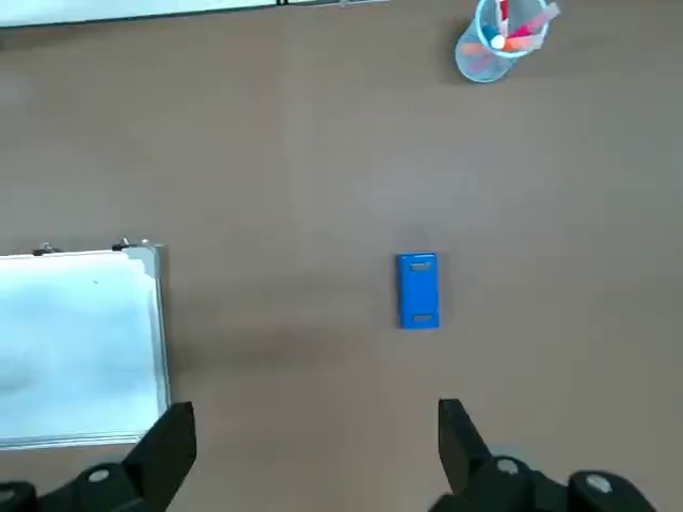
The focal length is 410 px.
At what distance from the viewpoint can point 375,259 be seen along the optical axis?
0.609 meters

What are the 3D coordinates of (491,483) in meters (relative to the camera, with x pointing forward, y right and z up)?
(0.091, 0.033, -0.050)

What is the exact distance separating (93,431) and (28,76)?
1.753ft

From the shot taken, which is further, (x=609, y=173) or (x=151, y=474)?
(x=609, y=173)

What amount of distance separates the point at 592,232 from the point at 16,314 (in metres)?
0.860

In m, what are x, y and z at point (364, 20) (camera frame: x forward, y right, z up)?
(0.585, 0.031, 0.338)

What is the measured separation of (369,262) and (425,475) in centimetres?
33.9

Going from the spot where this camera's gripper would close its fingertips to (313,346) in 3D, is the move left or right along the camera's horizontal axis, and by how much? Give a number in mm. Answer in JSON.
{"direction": "left", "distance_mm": 36}

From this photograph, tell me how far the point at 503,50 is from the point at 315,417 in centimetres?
56.3

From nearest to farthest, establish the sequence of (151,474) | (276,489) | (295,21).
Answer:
(151,474), (295,21), (276,489)

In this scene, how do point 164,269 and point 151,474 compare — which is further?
point 164,269

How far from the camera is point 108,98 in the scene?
59.6 cm

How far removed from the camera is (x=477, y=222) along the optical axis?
60.4 centimetres

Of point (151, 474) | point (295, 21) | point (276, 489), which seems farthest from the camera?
point (276, 489)

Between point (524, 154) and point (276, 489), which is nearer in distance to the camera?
point (524, 154)

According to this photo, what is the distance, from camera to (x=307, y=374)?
0.622m

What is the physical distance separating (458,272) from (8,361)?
0.684m

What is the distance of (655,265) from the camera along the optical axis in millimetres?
605

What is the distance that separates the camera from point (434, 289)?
0.583 meters

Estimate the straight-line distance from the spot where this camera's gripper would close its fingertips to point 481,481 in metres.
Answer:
0.075

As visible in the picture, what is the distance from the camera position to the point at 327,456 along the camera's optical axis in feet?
2.070

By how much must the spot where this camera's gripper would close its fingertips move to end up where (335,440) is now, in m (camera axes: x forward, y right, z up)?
(0.473, -0.003, -0.224)

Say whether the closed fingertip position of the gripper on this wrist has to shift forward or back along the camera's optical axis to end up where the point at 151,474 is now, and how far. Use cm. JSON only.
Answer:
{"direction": "back", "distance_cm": 4.7}

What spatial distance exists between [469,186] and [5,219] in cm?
68.6

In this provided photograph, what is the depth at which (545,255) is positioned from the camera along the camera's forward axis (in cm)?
60.6

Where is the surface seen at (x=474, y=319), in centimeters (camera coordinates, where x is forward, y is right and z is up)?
(61.4, 19.5, -9.2)

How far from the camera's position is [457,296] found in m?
0.612
